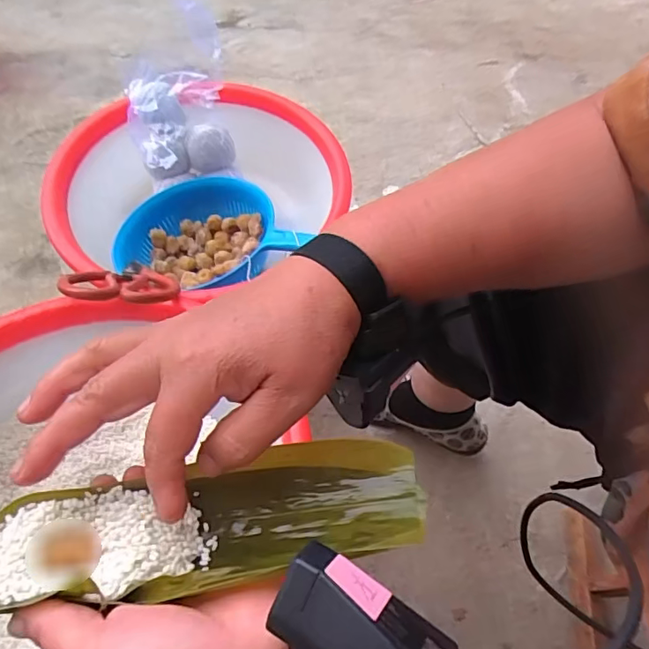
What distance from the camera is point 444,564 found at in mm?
711

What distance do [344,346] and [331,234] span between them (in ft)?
0.212

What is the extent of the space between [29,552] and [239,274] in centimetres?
37.7

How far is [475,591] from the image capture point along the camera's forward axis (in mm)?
697

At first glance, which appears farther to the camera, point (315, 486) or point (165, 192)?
point (165, 192)

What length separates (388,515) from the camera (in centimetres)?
26.3

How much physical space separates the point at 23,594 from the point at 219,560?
85 mm

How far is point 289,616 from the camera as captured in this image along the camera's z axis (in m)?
0.198

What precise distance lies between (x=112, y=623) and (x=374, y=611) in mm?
110

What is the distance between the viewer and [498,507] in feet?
2.510

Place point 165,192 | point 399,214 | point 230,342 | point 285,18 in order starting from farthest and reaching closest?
point 285,18
point 165,192
point 399,214
point 230,342

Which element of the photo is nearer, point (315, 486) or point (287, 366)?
point (287, 366)

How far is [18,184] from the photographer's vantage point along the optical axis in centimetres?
119.5

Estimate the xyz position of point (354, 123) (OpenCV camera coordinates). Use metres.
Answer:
(0.085, -0.572, 1.436)

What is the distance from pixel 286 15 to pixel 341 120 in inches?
31.18

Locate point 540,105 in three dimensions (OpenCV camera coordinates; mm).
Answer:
(678, -691, 1572)

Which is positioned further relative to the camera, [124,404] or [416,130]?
[416,130]

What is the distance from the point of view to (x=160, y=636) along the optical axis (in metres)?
0.207

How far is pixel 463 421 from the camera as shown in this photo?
2.308ft

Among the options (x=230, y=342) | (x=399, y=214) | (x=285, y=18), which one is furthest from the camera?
(x=285, y=18)

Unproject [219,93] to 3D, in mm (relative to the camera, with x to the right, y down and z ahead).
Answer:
(-143, -315, 691)

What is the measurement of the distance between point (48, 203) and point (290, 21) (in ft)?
5.437

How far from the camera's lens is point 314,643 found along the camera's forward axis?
0.639ft
